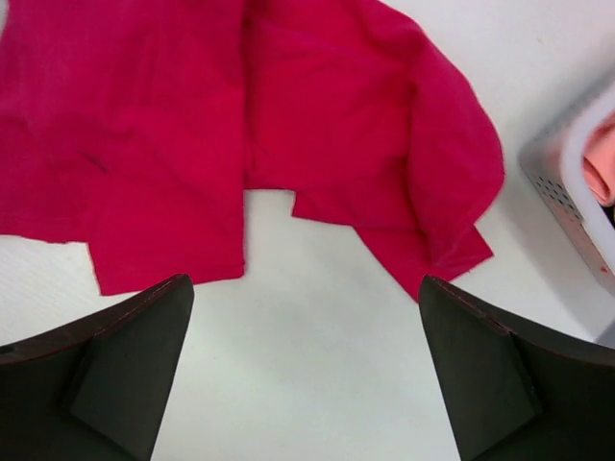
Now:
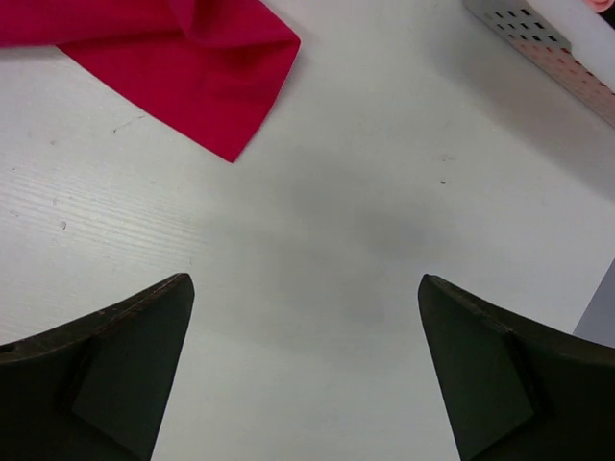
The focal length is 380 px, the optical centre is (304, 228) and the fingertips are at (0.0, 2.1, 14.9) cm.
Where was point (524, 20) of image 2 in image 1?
[556, 189]
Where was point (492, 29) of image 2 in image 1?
[533, 184]
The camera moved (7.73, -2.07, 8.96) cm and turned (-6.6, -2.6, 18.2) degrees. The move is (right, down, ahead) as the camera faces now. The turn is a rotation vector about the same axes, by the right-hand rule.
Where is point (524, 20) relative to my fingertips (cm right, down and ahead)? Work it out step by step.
Match in image 1: (556, 189)
Lens distortion: small
Corrected for the turn = (556, 189) rotated by (6.6, 2.6, -18.2) degrees = (556, 57)
Disparity in y = 57 - 20 = 37 px
Pixels from centre = 57 - 228 = -171 px
Depth = (focal length * move down - pixels from centre * move ahead) / disparity = (380 * (-2.07) - (-171) * 8.96) / 37 = (-786.6 - (-1532.16)) / 37 = 745.56 / 37 = 20.2 cm
Right of the camera ~ 11.9 cm
Down from the camera ~ -11.3 cm
From the fingertips = (right, down, depth) - fingertips = (11.9, -11.3, 20.2) - (0.0, 2.1, 14.9) = (11.9, -13.4, 5.3) cm
Between the fingers? no
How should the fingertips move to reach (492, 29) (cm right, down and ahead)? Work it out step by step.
Match in image 1: (533, 184)
Lens distortion: small
Corrected for the turn = (533, 184) rotated by (6.6, 2.6, -18.2) degrees = (531, 60)
Disparity in x = 531 - 492 = 39 px
Pixels from centre = 531 - 304 = 227 px
Depth = (focal length * move right - pixels from centre * move ahead) / disparity = (380 * 7.73 - 227 * 8.96) / 39 = (2937.4 - 2033.92) / 39 = 903.48 / 39 = 23.2 cm
Right of the camera ~ 11.6 cm
Down from the camera ~ -12.3 cm
From the fingertips = (right, down, depth) - fingertips = (11.6, -12.3, 23.2) - (0.0, 2.1, 14.9) = (11.6, -14.4, 8.3) cm
Between the fingers? no
